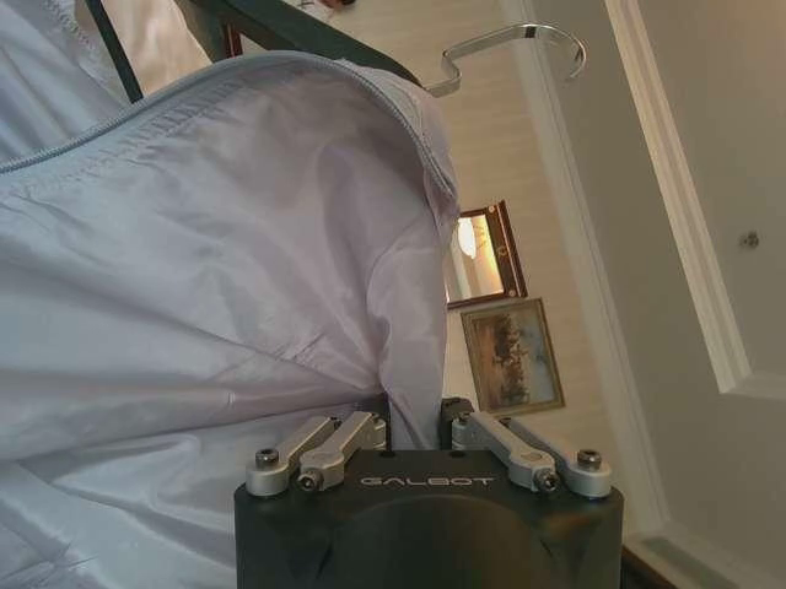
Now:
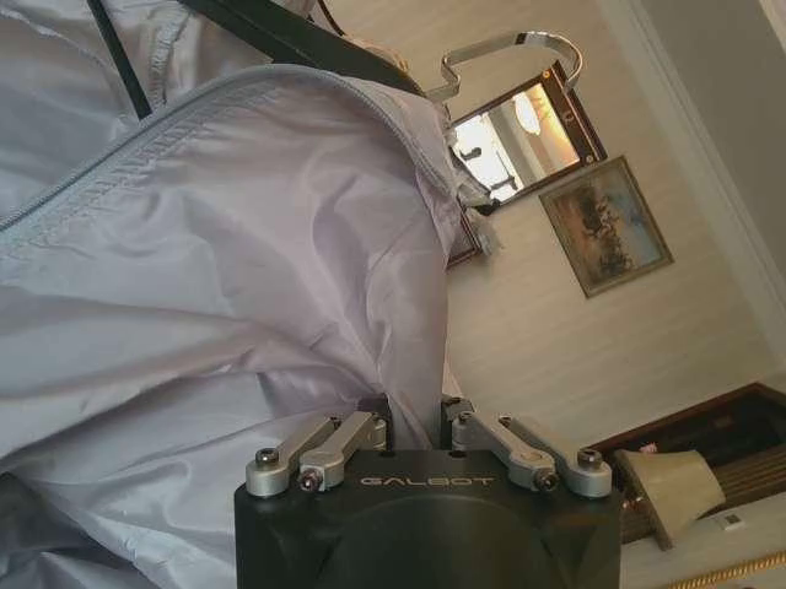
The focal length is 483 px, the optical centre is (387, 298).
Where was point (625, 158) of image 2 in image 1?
[542, 301]
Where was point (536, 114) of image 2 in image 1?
[475, 240]
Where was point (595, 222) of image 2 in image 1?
[504, 351]
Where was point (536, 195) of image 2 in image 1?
[458, 312]
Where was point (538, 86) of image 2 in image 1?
[482, 217]
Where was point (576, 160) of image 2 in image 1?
[500, 290]
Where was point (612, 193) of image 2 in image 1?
[525, 329]
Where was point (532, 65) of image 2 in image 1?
[482, 198]
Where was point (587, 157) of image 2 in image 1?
[510, 291]
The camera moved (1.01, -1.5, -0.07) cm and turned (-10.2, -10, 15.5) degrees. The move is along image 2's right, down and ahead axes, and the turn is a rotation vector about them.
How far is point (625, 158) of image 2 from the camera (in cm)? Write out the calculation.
Same point in image 1: (542, 301)
Lens distortion: small
Without the rotation = (542, 301) rotated by (10.2, 10, -15.5) degrees = (628, 154)
Disparity in y = 154 − 158 = -4 px, too small to triangulate
Depth ≈ 328.4 cm
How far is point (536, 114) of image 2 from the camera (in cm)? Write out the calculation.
Same point in image 1: (475, 240)
Lens distortion: small
Without the rotation = (475, 240) rotated by (10.2, 10, -15.5) degrees = (538, 110)
Disparity in y = 110 − 114 = -4 px, too small to triangulate
Depth ≈ 334.3 cm
